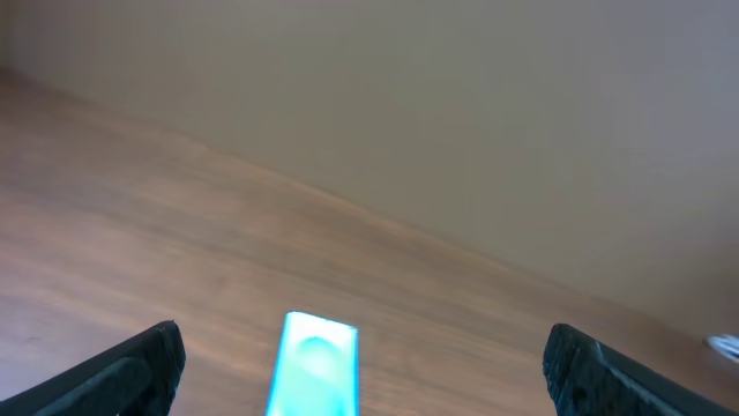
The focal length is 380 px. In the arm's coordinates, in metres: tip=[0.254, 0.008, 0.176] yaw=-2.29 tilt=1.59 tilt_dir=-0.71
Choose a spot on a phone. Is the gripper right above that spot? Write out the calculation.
Phone: pixel (316, 365)
Where the gripper would land: below the picture
Offset right in the picture: about 0.031 m
Offset up in the picture: about 0.161 m
Picture right, in the arm's axes = (cos(yaw), sin(yaw)) = (cos(-2.29), sin(-2.29)) = (-0.659, -0.752)
Picture up, in the arm's axes = (-sin(yaw), cos(yaw)) = (0.752, -0.659)
Move = offset right * picture right + offset up * picture up = 0.031 * (-0.659, -0.752) + 0.161 * (0.752, -0.659) = (0.101, -0.129) m
Goal = tip + move = (0.254, 0.008) + (0.101, -0.129) = (0.355, -0.121) m
Distance to move = sqrt(0.101^2 + (-0.129)^2) = 0.164 m
Lined up (within 0.02 m)? 0.164 >= 0.02, so no
